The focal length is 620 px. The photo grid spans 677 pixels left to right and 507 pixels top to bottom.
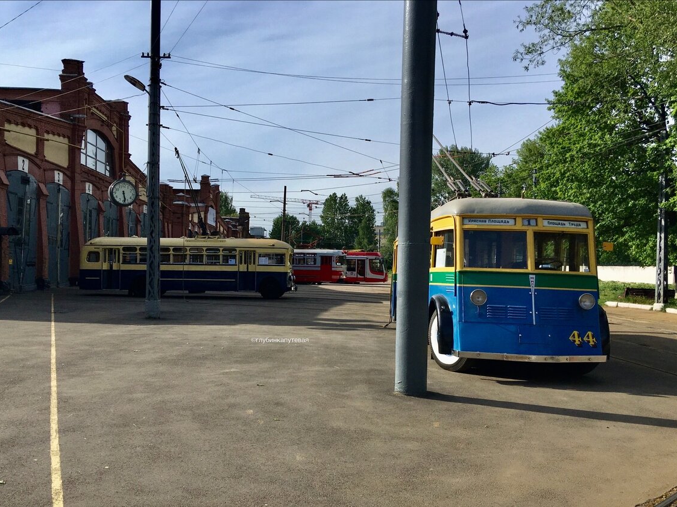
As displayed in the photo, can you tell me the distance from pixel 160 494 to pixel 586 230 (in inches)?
302

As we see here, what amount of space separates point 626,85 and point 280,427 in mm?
27431

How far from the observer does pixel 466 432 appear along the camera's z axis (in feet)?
20.9

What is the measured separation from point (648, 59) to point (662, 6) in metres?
2.45

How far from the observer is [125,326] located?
619 inches

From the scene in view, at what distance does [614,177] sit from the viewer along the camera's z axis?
29.5 metres

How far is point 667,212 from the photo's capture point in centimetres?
2773

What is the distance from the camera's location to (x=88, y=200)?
38.1m

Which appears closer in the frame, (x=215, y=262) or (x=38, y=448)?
(x=38, y=448)

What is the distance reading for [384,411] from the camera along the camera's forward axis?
710 centimetres

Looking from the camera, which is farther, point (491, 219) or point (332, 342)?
point (332, 342)

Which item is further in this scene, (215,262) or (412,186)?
(215,262)

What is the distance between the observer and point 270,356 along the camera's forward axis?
10848 millimetres

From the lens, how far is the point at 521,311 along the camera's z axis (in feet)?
30.1

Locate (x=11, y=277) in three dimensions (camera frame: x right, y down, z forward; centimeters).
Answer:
(-1553, 113, 2972)

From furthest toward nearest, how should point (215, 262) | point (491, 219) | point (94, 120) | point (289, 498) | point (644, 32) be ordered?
point (94, 120) → point (215, 262) → point (644, 32) → point (491, 219) → point (289, 498)

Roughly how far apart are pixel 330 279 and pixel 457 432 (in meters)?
46.0

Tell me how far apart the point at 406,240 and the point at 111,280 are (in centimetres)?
2374

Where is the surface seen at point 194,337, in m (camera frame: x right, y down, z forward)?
(-3.09, 1.80, 13.40)

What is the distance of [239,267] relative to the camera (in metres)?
28.7

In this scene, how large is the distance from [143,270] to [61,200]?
979 centimetres

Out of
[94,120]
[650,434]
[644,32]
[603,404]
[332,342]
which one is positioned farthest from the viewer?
[94,120]

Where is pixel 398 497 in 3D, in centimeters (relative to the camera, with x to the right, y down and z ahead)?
(45, 182, 464)
